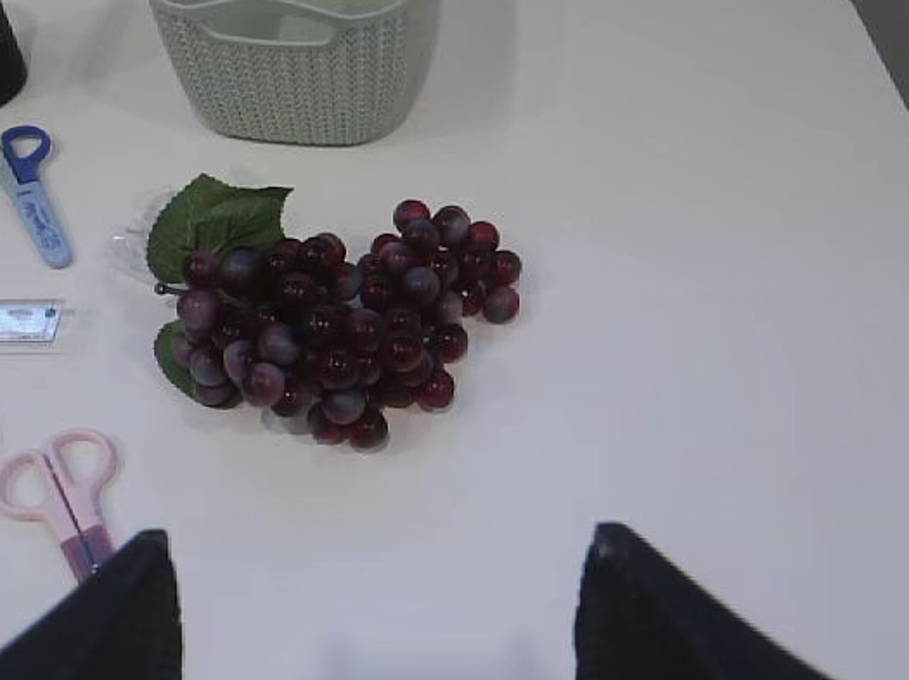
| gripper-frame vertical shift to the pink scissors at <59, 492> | down: 128 mm |
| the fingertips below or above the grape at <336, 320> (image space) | below |
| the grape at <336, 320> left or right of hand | left |
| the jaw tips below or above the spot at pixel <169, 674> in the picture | above |
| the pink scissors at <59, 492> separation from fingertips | 287 mm |
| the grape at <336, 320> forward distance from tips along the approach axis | 228 mm |
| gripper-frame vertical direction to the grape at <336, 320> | down |
